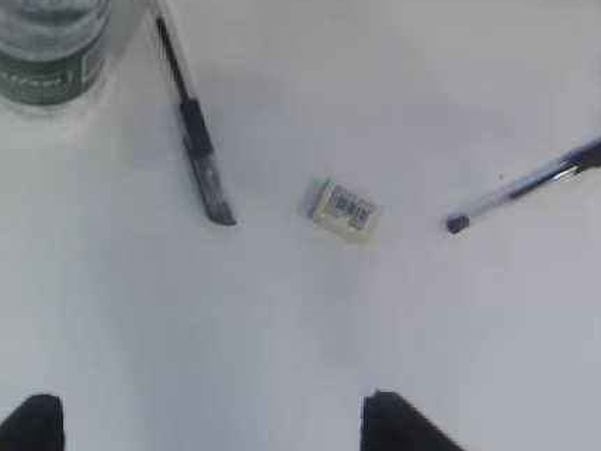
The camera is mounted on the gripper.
Question: Slicing the image top to bottom at a point between the bottle at (34, 3) and the yellow eraser, would the yellow eraser be in the left or right half?
Answer: right

Question: Sweeping a sheet leftward across the whole view, which ends up covered last: the yellow eraser or the bottle at (34, 3)?
Answer: the bottle

Question: If a portrait-mode effect kept the foreground crisp and blurred the background, which of the bottle at (34, 3) or the yellow eraser would end up blurrier?
Answer: the yellow eraser

Question: For an observer way out past the bottle at (34, 3) and the yellow eraser, facing the camera, which would be the foreground object, the bottle at (34, 3) or the yellow eraser?
Answer: the yellow eraser

